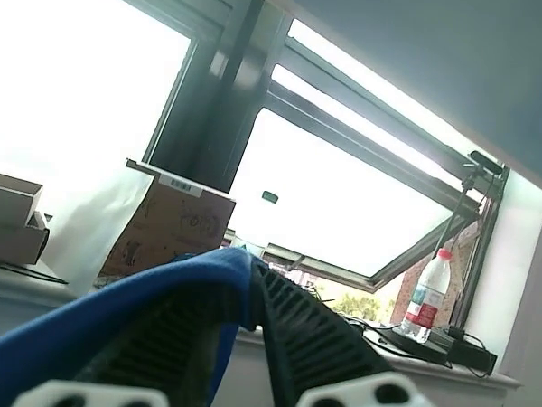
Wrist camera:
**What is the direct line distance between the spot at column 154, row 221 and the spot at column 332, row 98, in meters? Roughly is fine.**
About 0.56 m

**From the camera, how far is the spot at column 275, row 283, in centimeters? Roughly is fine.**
About 12 cm

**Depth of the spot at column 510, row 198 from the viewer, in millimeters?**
About 1381 mm

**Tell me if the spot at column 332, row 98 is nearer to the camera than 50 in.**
Yes

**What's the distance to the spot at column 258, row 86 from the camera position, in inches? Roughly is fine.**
About 35 in

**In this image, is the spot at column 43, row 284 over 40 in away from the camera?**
No

